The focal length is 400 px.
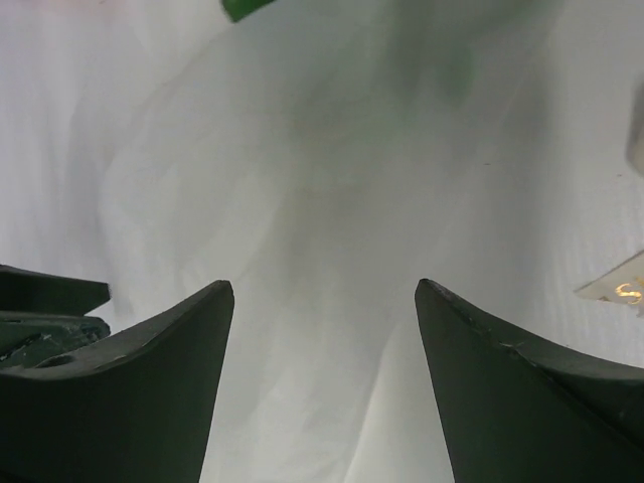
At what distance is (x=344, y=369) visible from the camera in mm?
262

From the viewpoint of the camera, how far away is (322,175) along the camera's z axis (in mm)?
254

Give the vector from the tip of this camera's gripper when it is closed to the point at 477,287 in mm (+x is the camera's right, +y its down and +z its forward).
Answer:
(81, 6, 59)

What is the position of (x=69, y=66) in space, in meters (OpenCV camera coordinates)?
(-0.276, -0.191, 0.418)

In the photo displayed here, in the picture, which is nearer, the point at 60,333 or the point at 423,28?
the point at 423,28

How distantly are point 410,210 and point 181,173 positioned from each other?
0.678ft

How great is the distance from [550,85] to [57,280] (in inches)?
13.85

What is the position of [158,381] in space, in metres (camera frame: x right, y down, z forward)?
(-0.037, 0.030, 0.085)

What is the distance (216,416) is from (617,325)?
306 millimetres

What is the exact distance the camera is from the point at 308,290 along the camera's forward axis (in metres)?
0.271

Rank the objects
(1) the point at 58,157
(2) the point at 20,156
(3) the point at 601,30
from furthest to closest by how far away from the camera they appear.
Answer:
(2) the point at 20,156
(1) the point at 58,157
(3) the point at 601,30

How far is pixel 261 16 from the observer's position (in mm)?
268

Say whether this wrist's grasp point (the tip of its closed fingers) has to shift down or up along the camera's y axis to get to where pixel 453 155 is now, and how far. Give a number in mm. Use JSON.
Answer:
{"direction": "up", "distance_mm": 64}

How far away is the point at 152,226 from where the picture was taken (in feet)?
1.198

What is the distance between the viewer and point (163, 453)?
88 mm

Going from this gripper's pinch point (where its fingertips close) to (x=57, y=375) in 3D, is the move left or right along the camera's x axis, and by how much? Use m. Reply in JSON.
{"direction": "left", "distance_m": 0.041}

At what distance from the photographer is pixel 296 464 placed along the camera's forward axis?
0.976 feet

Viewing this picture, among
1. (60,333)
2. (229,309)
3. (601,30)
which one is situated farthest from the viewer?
(60,333)

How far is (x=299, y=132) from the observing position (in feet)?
0.857

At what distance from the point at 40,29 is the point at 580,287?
0.582m

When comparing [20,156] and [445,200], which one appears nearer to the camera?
[445,200]

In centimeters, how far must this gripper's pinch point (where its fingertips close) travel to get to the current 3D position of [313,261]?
11.7

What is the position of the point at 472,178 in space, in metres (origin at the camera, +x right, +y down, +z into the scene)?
(0.076, -0.034, 0.203)

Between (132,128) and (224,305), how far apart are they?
0.300 meters

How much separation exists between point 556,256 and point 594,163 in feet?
0.146

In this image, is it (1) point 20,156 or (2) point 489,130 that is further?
(1) point 20,156

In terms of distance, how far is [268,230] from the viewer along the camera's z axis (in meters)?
0.286
